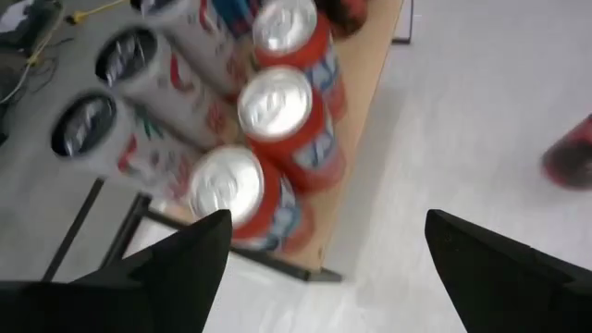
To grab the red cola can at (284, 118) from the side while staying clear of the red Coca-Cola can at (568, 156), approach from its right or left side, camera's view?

left

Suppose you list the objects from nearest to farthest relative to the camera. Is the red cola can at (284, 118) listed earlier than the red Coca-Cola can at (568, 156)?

yes

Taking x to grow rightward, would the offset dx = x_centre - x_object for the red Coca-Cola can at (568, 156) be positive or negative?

negative

